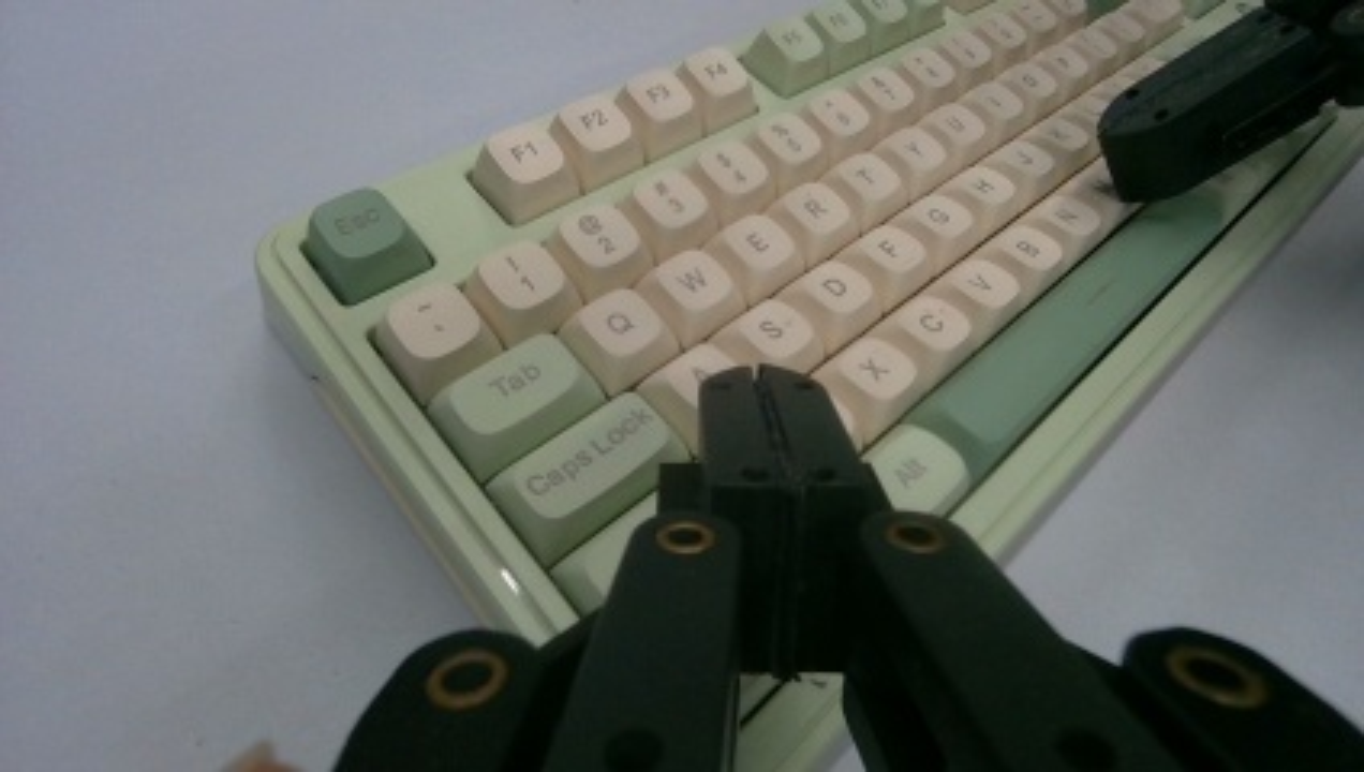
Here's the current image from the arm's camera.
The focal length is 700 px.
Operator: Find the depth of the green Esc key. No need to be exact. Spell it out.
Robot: five inches
